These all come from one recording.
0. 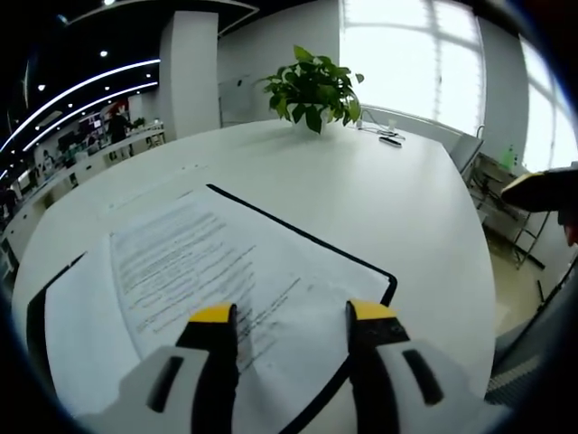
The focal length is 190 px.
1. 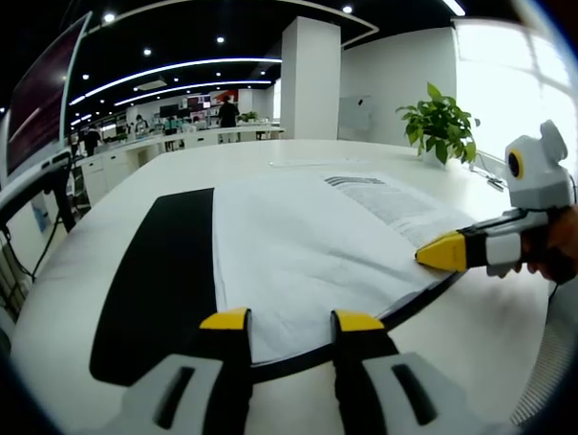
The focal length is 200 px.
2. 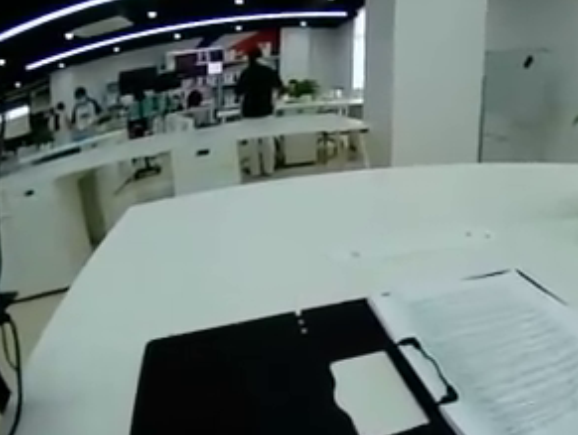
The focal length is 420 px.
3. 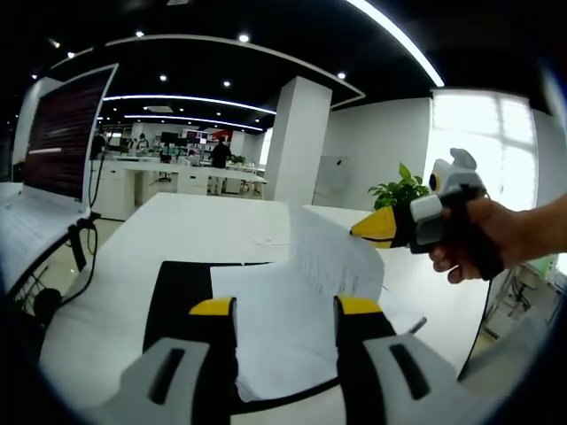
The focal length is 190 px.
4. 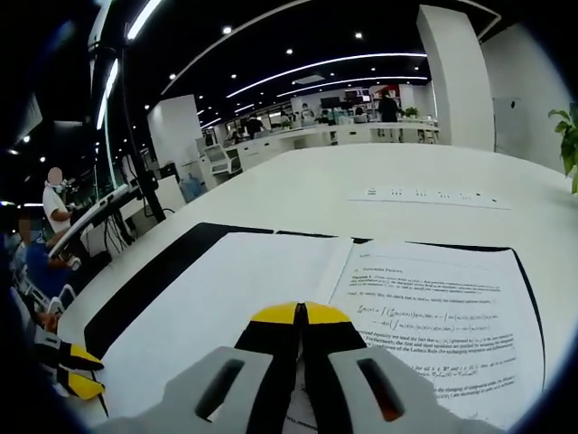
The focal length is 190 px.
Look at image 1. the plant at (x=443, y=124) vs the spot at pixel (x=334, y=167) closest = The spot at pixel (x=334, y=167)
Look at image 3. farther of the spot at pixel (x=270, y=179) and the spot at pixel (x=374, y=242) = The spot at pixel (x=270, y=179)
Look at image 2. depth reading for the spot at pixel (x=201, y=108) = 162.8 inches
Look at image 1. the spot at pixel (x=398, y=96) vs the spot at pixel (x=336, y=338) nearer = The spot at pixel (x=336, y=338)
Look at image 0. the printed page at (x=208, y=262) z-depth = 6.1 inches
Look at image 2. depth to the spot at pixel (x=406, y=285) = 19.9 inches
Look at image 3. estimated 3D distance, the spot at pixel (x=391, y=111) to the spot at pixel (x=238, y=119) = 204.0 inches
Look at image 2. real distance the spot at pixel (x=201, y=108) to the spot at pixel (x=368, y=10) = 74.5 inches
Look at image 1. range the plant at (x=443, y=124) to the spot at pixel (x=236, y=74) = 262.8 inches
